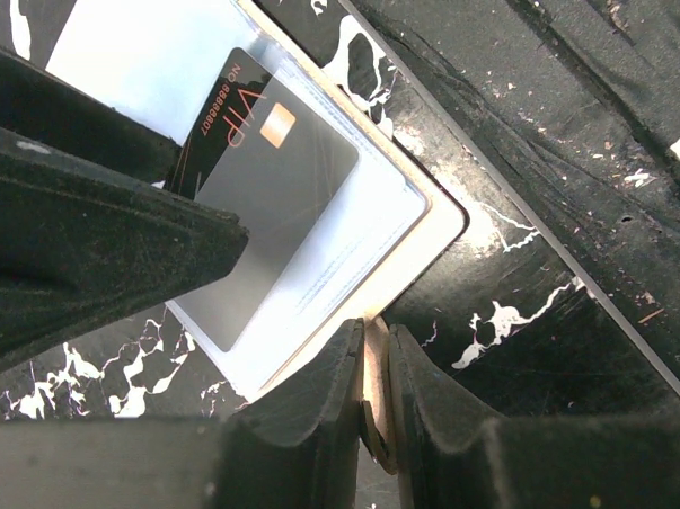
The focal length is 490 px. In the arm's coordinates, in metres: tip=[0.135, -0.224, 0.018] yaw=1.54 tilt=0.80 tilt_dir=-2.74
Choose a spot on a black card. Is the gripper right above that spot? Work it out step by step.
Black card: at (266, 163)
Spot straight below the gripper: (376, 331)
Gap right in the picture: about -0.036 m
Gap up in the picture: about 0.051 m
Picture right, in the arm's axes = (cos(yaw), sin(yaw)) = (cos(1.54), sin(1.54)) = (0.031, 1.000)
Picture up, in the arm's axes = (-sin(yaw), cos(yaw)) = (-1.000, 0.031)
Move = gap right * picture right + gap up * picture up = -0.036 * (0.031, 1.000) + 0.051 * (-1.000, 0.031) = (-0.052, -0.034) m
Target = tip + move = (0.135, -0.224) + (-0.052, -0.034) = (0.083, -0.258) m
Distance to move = sqrt((-0.052)^2 + (-0.034)^2) = 0.062 m
Lined up (within 0.02 m)? 0.062 >= 0.02, so no
